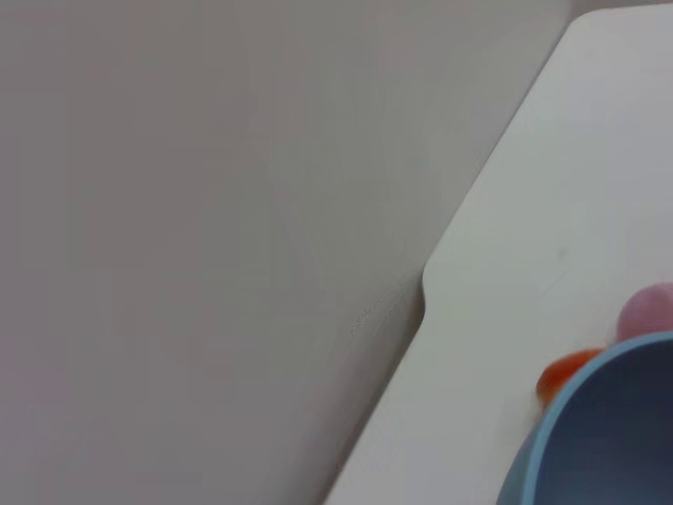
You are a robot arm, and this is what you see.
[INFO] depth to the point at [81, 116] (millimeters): 259
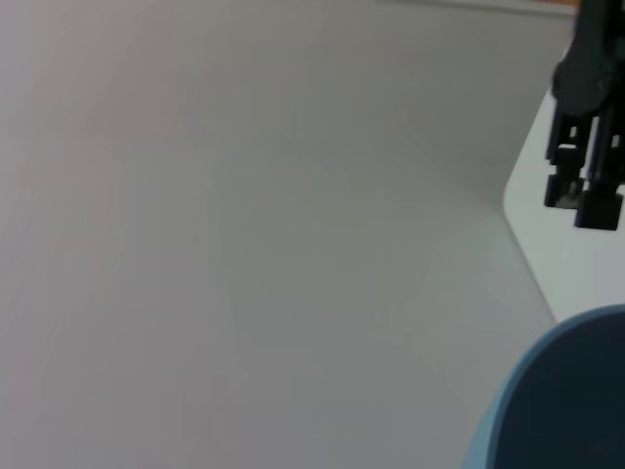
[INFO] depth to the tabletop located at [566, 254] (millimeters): 618
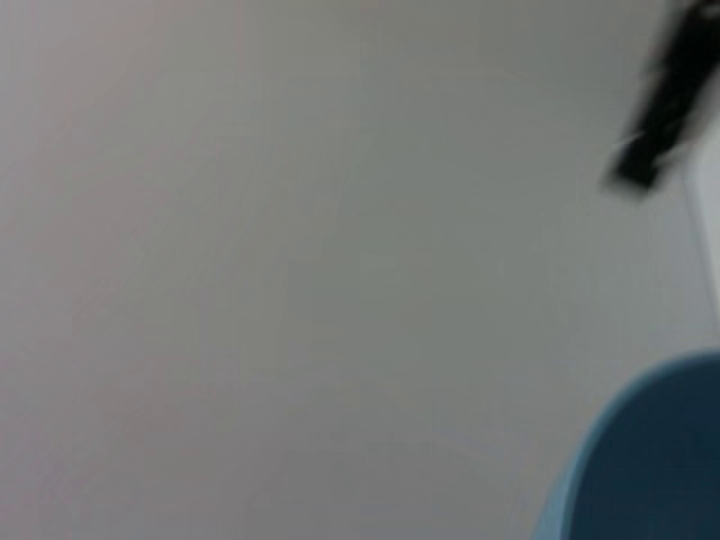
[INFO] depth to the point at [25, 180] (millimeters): 546
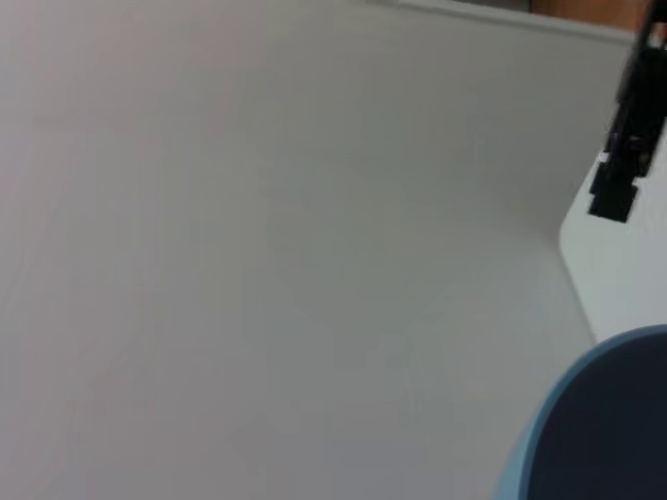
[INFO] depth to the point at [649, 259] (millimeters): 567
